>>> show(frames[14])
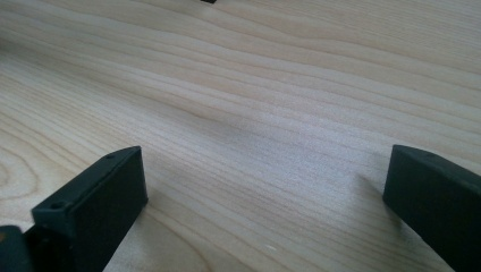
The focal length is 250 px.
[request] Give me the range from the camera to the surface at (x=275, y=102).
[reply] Around 0.115 metres
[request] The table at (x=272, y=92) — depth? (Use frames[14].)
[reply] Around 0.118 metres
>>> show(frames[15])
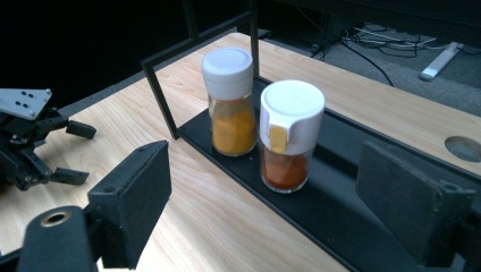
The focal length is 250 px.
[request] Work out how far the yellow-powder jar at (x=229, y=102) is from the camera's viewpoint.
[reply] Around 0.281 metres
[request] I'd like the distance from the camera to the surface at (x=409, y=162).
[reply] Around 0.076 metres
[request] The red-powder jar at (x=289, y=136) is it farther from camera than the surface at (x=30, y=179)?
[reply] No
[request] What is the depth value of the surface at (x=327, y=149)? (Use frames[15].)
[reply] Around 0.349 metres
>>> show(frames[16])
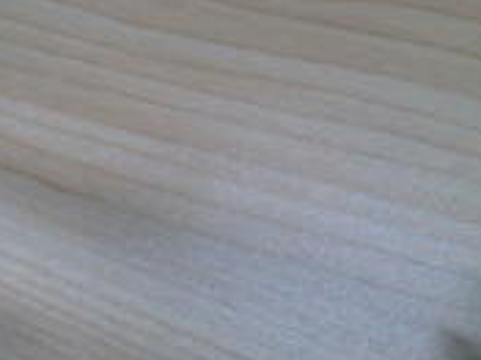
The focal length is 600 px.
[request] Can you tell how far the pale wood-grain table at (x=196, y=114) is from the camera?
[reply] Around 0.121 metres
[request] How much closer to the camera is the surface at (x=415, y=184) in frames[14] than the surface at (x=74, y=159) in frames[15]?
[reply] 0.315 metres
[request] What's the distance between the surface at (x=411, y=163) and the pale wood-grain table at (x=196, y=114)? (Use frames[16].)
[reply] Around 0.042 metres
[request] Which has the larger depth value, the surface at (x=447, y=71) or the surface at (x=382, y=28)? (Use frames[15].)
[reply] The surface at (x=382, y=28)
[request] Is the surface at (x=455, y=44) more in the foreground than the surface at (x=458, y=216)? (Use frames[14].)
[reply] No
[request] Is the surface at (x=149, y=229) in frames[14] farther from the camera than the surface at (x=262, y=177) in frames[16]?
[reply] No
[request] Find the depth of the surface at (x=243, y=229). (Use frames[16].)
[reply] Around 0.109 metres
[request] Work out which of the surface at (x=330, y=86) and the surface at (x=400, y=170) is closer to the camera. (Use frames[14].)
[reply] The surface at (x=400, y=170)
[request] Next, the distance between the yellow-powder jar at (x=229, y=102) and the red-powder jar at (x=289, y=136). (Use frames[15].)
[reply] Around 0.092 metres
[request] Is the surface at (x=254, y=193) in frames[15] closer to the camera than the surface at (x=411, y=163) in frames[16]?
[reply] No
